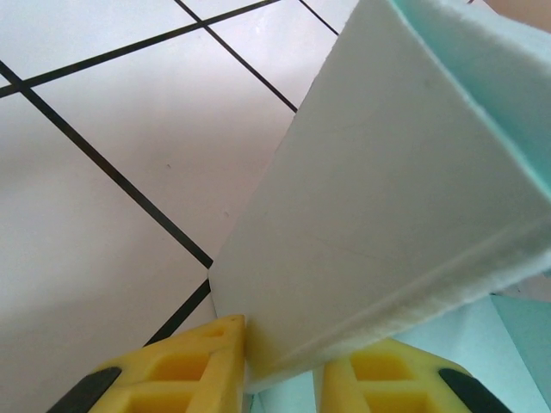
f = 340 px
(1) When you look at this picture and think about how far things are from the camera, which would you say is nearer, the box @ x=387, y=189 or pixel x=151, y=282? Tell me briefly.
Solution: Between the box @ x=387, y=189 and pixel x=151, y=282, the lens is nearest to the box @ x=387, y=189.
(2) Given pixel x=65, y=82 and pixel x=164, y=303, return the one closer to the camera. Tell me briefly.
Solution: Of pixel x=65, y=82 and pixel x=164, y=303, the one in front from the camera's view is pixel x=164, y=303.
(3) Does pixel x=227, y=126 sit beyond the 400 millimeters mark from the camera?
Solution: No
